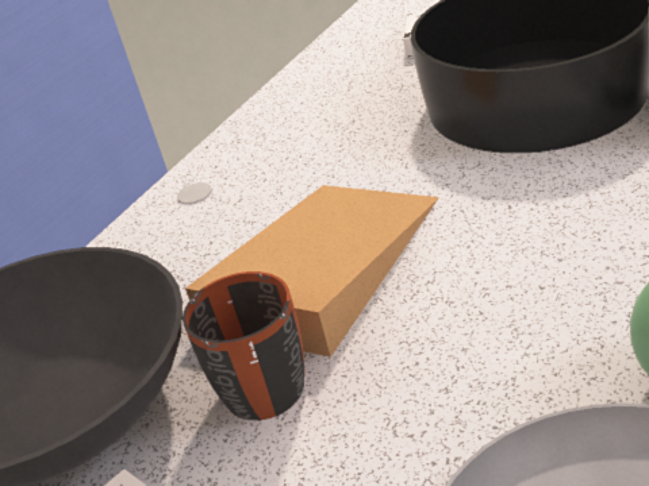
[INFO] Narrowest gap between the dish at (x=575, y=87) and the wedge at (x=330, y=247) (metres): 0.052 m
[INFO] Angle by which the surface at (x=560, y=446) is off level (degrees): 42°
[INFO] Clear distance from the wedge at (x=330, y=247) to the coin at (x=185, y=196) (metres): 0.070 m
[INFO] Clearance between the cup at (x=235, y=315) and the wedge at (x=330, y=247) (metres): 0.006 m
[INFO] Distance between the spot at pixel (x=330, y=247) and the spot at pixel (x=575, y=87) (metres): 0.167 m
